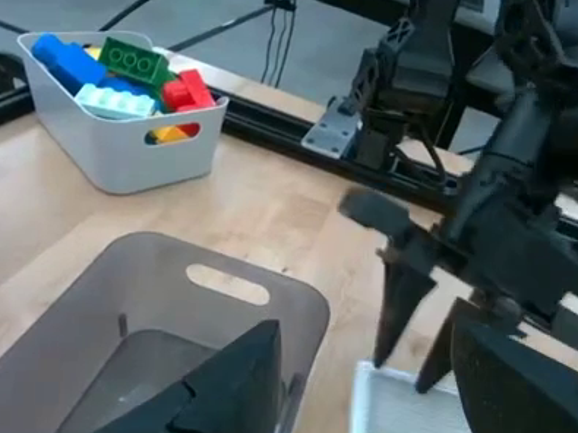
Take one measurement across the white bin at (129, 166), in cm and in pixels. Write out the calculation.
Real size ≈ 18.8 cm
Edge pixels: (34, 98), (210, 161)
Size in pixels = sqrt((210 - 34)^2 + (161 - 98)^2) = 187 px
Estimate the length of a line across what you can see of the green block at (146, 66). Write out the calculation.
Real size ≈ 7.9 cm
Edge pixels: (101, 50), (175, 77)
Size in pixels = sqrt((175 - 101)^2 + (77 - 50)^2) = 79 px
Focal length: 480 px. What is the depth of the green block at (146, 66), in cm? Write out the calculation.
Distance from the camera = focal length * real size / size in pixels = 480 * 7.9 / 79 = 48.0 cm
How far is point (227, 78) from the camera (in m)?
0.701
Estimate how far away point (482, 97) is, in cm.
81.3
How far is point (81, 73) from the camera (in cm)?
44.1
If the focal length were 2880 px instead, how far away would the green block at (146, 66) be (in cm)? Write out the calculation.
Distance from the camera = focal length * real size / size in pixels = 2880 * 7.9 / 79 = 288.0 cm
